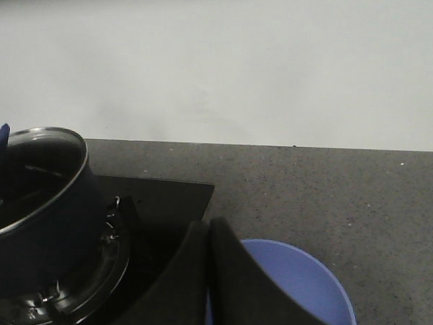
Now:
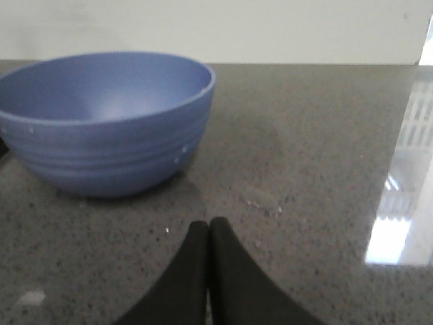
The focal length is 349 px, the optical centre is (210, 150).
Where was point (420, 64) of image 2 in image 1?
out of view
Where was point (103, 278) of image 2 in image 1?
out of view
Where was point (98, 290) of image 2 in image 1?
out of view
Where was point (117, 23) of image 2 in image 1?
[236, 113]
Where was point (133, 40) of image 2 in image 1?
[251, 126]
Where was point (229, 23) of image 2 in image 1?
[353, 109]
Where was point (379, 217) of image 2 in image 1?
out of view
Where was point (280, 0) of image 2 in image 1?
[417, 85]
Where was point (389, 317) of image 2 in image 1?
out of view
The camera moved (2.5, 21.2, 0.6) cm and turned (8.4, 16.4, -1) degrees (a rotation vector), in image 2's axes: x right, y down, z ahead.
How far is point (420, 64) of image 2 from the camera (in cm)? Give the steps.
Match in image 1: out of view, so can't triangulate
Estimated depth ≈ 54.9 cm
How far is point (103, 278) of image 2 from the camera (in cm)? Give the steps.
Match in image 1: out of view, so can't triangulate
Estimated depth ≈ 18.5 cm
